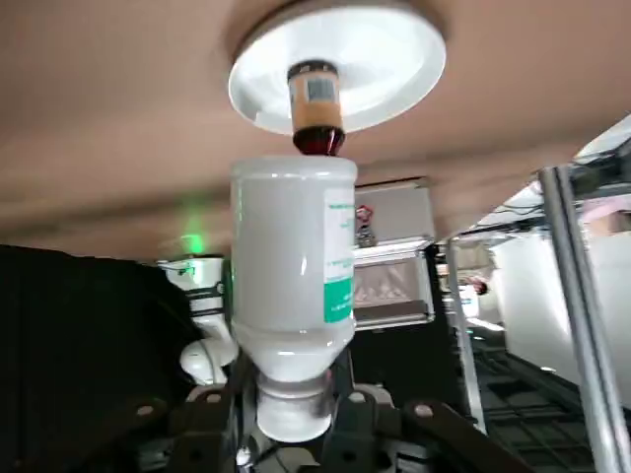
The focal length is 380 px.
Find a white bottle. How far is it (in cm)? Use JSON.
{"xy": [294, 201], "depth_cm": 11.9}
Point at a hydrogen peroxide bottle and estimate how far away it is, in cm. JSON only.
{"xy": [314, 81], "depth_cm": 31.1}
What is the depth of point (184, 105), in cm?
36.9
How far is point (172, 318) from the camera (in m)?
1.29
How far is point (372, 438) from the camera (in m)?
0.09
